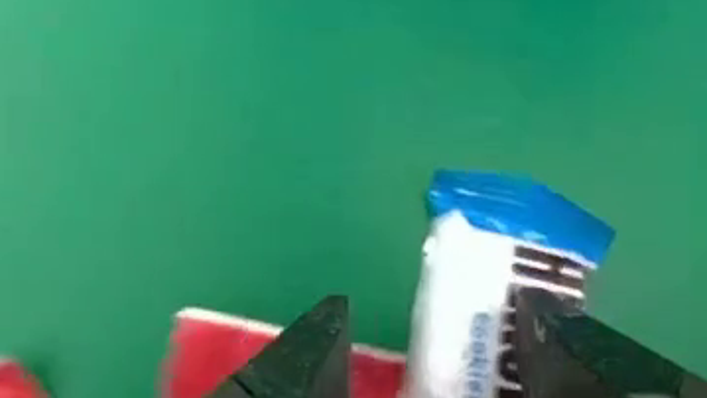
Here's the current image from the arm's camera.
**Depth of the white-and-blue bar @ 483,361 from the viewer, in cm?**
About 11.2 cm.

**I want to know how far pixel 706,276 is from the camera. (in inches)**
About 5.0 in.

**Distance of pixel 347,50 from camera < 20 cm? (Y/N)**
Y.

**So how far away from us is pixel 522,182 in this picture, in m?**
About 0.127 m.

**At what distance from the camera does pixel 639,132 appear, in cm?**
About 13.3 cm.

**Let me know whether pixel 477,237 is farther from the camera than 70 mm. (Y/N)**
Y.

